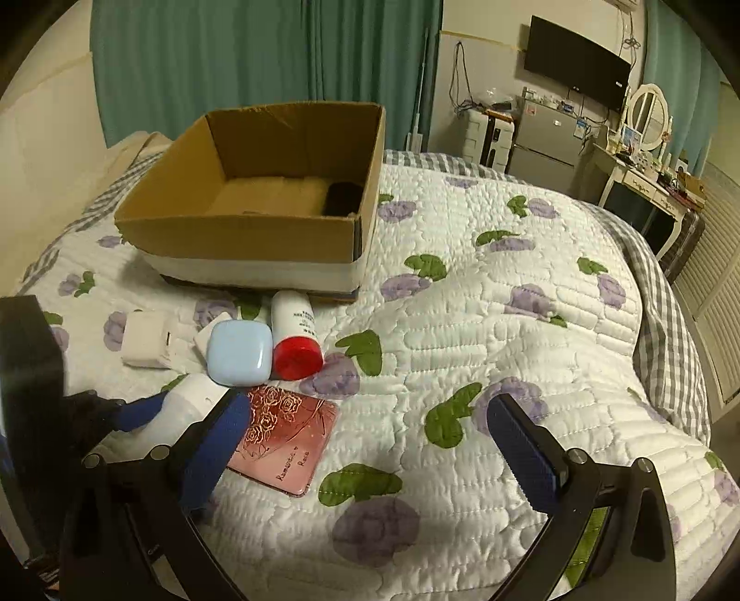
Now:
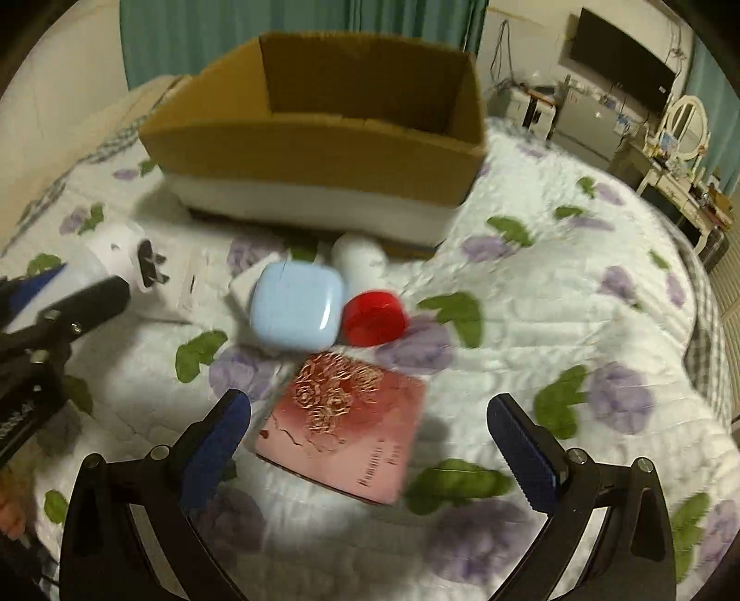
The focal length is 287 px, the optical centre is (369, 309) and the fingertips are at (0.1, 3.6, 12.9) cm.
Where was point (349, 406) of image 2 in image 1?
[275, 424]
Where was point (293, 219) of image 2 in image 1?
[239, 282]
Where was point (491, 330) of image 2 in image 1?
[390, 360]
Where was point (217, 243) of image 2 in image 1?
[186, 304]
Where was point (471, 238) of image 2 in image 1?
[390, 278]
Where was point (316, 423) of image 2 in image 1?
[251, 436]
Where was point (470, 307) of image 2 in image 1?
[373, 342]
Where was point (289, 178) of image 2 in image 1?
[226, 255]
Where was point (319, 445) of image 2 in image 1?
[251, 452]
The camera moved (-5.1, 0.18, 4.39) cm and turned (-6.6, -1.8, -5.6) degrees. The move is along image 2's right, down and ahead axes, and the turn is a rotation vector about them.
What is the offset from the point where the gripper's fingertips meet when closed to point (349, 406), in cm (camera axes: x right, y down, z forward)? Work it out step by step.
In image 1: (275, 424)
Lens distortion: too large to triangulate
Depth ≈ 13.0 cm
Right of the camera = (x − centre x) × depth / focal length = (349 − 369) × 13.0 / 287 = -0.9 cm
Down from the camera = (y − centre y) × depth / focal length = (406 − 309) × 13.0 / 287 = 4.4 cm
Offset = (right, down, depth) − fingertips = (-0.9, 4.4, 13.0) − (0.1, 3.6, 12.9) = (-1.0, 0.8, 0.1) cm
Is that point where the fingertips would close? yes
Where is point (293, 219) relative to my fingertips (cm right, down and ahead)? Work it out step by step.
In image 1: (239, 282)
Lens distortion: too large to triangulate
Depth ≈ 18.5 cm
Right of the camera ≈ -5.2 cm
Down from the camera ≈ -6.2 cm
Offset = (right, down, depth) − fingertips = (-5.2, -6.2, 18.5) − (0.1, 3.6, 12.9) = (-5.3, -9.8, 5.6) cm
Is that point where the fingertips would close? no
